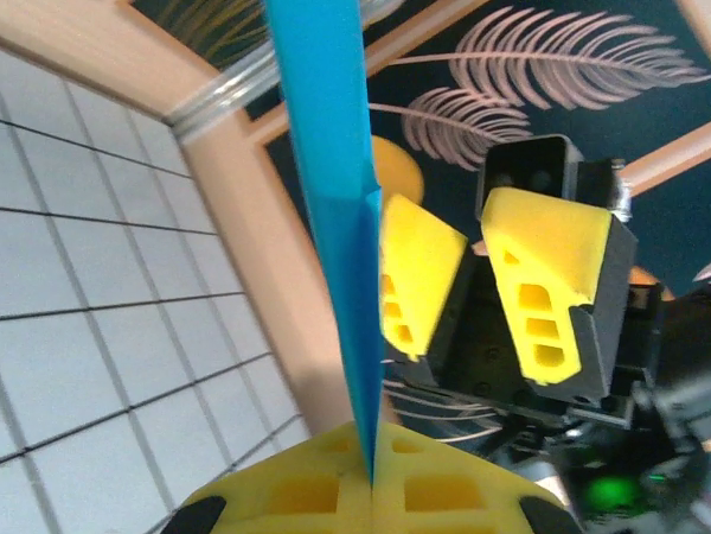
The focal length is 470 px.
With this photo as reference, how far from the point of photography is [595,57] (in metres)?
0.658

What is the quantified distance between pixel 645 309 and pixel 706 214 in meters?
0.571

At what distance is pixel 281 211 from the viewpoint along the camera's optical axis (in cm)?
78.0

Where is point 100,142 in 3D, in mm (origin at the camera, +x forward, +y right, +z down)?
(570, -310, -150)

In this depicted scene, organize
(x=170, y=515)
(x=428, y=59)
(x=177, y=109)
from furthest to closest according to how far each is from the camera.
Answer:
(x=177, y=109), (x=428, y=59), (x=170, y=515)

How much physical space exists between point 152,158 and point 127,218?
151mm

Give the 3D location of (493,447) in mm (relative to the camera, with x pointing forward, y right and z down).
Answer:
(232, 69, 91)

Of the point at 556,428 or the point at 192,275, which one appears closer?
the point at 556,428

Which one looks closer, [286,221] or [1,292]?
[1,292]

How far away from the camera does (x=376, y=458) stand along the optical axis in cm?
7.3

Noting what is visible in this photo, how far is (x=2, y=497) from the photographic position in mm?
297

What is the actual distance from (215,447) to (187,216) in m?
0.332

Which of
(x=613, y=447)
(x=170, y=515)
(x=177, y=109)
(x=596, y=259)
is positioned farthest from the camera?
(x=177, y=109)

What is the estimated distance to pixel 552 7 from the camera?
0.673m

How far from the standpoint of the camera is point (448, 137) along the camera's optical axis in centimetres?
72.0

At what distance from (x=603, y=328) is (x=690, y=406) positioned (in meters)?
0.132

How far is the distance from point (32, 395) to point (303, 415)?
47.1cm

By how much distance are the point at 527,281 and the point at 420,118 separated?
644 mm

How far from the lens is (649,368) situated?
16.7 cm

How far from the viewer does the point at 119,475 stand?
1.238 ft

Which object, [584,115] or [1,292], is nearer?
[1,292]

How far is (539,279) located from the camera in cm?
13.1

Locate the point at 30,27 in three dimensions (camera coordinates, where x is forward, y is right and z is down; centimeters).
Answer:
(51.9, -35.9, -26.3)
